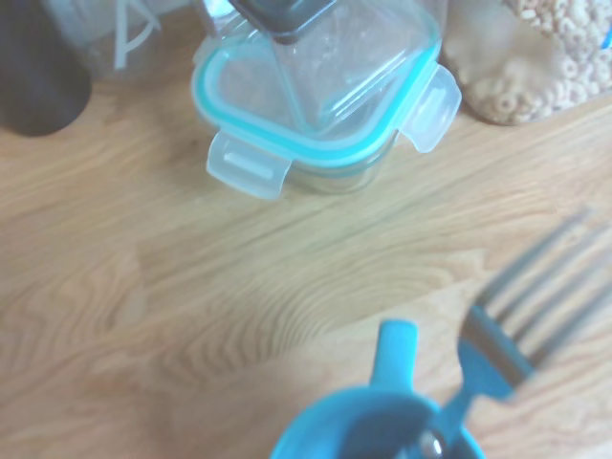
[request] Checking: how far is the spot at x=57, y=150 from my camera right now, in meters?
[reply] approximately 0.429 m
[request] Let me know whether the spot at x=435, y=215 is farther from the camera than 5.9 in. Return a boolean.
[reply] true
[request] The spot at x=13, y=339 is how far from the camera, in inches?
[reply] approximately 14.4 in
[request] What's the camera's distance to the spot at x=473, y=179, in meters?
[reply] approximately 0.369 m
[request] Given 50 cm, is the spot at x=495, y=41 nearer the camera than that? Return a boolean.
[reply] true
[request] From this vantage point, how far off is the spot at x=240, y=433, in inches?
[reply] approximately 12.6 in
